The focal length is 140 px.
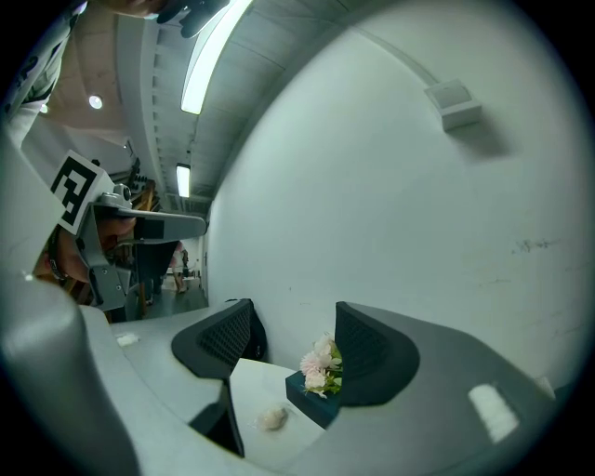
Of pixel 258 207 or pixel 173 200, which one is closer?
pixel 258 207

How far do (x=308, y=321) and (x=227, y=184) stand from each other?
1.662 metres

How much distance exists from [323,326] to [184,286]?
178.03 inches

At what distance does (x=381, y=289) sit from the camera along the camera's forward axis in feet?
0.777

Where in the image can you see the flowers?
(321, 365)

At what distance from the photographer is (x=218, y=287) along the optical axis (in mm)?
1496

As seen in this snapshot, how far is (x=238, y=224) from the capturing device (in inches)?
38.61

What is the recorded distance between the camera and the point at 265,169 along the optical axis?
0.699m

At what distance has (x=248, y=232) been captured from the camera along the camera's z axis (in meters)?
0.797

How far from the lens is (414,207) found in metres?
0.203

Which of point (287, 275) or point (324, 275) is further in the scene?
point (287, 275)

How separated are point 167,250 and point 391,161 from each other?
40.8 centimetres

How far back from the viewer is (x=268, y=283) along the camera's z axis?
1.879 ft

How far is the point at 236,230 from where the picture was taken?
39.45 inches

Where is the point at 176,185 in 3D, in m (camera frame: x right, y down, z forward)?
(-2.527, -1.037, 2.394)

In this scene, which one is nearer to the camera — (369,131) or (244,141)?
(369,131)

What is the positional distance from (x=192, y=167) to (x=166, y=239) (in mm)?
2700

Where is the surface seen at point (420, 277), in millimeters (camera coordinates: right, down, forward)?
(214, 74, 186)
